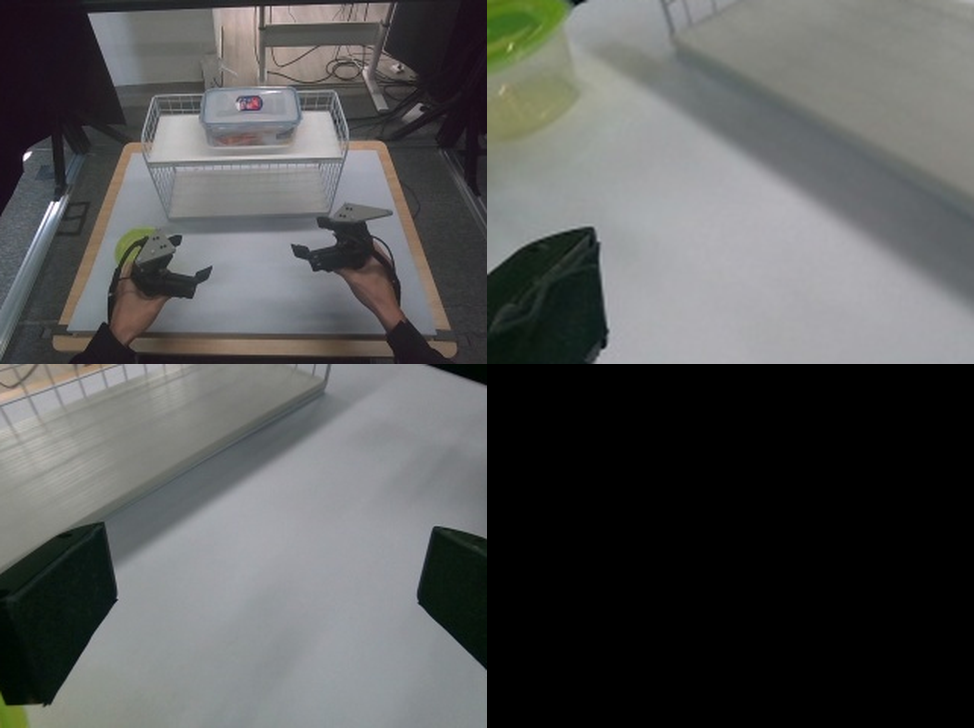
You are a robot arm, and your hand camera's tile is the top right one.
### Tell me: the surface at (x=969, y=253) or the green-lidded tub at (x=500, y=61), which is nearer the camera?
surface at (x=969, y=253)

### how much further is the surface at (x=625, y=228) than the surface at (x=772, y=298) from the cam
Measure in centimeters.
5

### Identify the one closer to the camera: the surface at (x=810, y=342) or the surface at (x=613, y=151).
surface at (x=810, y=342)

### Distance of the surface at (x=735, y=298) from the lens? Measure in centimeters.
25

### I want to know how far the surface at (x=815, y=327) is from the camera. Measure in centimeters.
23

### What's the distance between the green-lidded tub at (x=500, y=61) and the surface at (x=815, y=327)? Measure in centimeters.
24

### How distant is the surface at (x=772, y=298) from the surface at (x=625, y=228)? Measure in centimeters.
10

